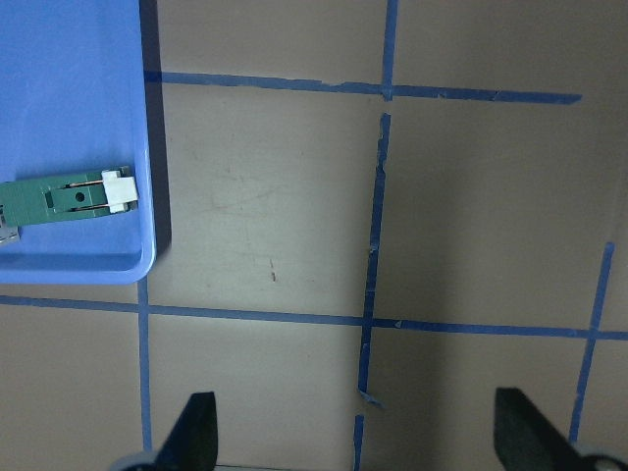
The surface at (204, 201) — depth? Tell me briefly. The range from the camera to the surface at (204, 201) is 18.3 in.
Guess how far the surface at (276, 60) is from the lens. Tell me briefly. Seen from the camera, the surface at (276, 60) lies at a depth of 17.0 in.
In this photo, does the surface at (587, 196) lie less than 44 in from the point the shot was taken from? yes
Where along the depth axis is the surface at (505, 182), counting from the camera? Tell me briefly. The surface at (505, 182) appears at a camera distance of 17.8 in.
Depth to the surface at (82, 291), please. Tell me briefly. The z-distance from the camera to the surface at (82, 291) is 19.2 in.
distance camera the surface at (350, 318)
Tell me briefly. From the lens, the surface at (350, 318) is about 19.2 in away.
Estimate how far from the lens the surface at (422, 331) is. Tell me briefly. From where the picture was taken, the surface at (422, 331) is about 19.3 in away.
